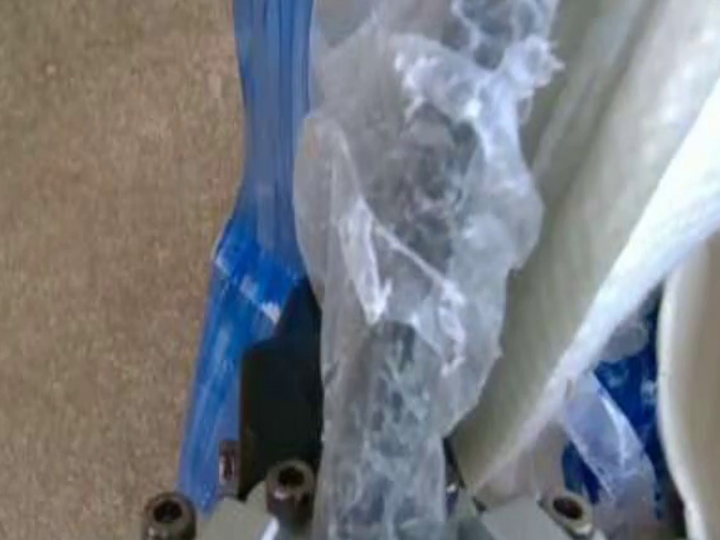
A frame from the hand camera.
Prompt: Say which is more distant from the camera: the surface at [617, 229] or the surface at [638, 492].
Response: The surface at [638, 492]

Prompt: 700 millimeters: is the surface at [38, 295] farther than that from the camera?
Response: No

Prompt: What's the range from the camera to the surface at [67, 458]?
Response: 387 millimeters

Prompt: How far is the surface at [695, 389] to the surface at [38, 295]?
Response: 393 millimeters

